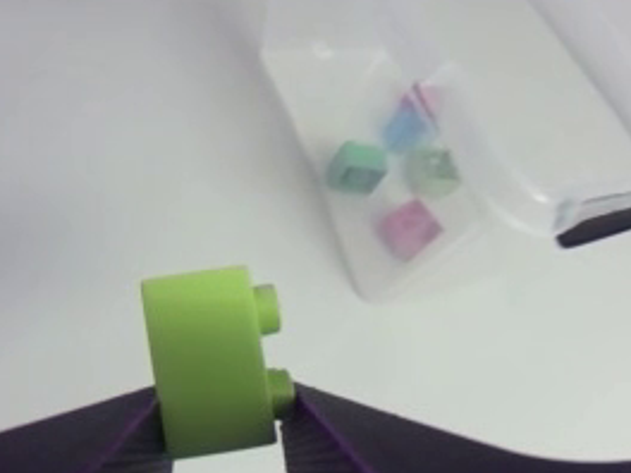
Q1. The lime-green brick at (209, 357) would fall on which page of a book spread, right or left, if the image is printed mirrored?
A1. right

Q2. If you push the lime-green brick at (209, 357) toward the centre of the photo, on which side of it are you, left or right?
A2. left

